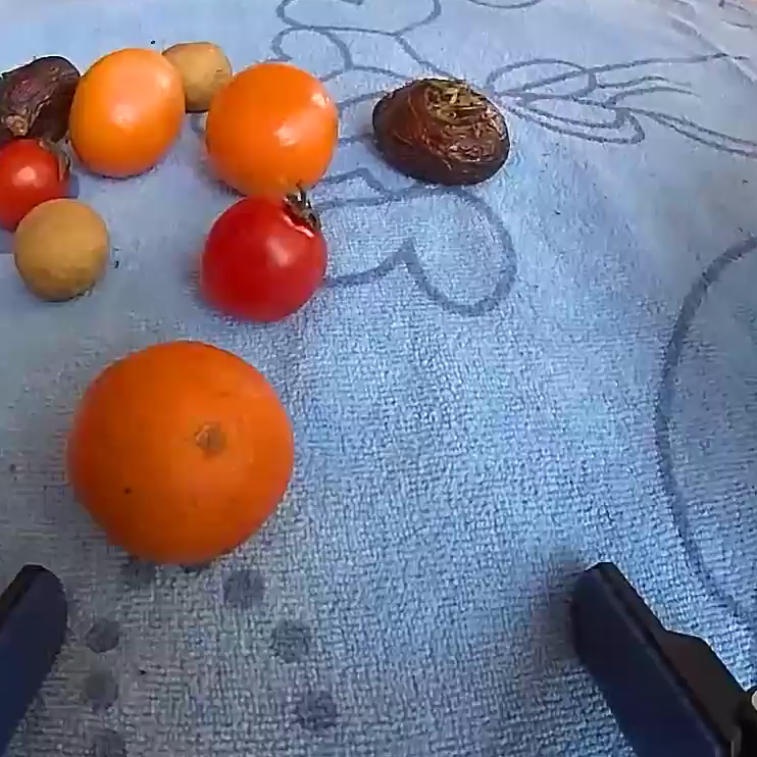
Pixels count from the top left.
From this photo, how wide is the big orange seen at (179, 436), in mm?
roughly 37 millimetres

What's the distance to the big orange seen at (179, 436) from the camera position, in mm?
roughly 95 millimetres

